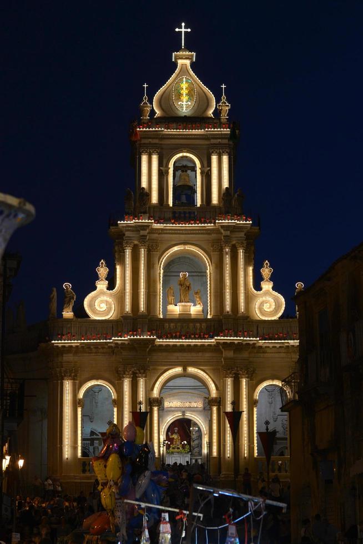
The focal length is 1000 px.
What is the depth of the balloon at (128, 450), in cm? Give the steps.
Edge pixels: (128, 441), (128, 457)
Real size ≈ 34.9 cm
Size in the image = 457 - 441 = 16 px
Distance from the camera = focal length × real size / size in the image = 1000 × 34.9 / 16 = 2181.2 cm
